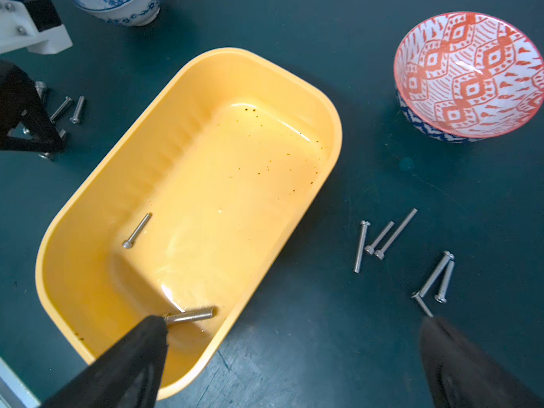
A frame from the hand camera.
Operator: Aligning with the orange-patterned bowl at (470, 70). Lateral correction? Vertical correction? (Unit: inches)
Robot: right: 7.1, then up: 2.5
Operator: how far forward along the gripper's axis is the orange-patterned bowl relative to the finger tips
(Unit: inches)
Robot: 8.6
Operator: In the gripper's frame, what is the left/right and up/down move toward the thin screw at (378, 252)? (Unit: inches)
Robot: right: 3.2, then down: 2.7
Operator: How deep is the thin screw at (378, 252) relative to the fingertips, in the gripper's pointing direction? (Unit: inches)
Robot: 4.9
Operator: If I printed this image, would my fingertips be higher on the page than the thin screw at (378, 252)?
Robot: no
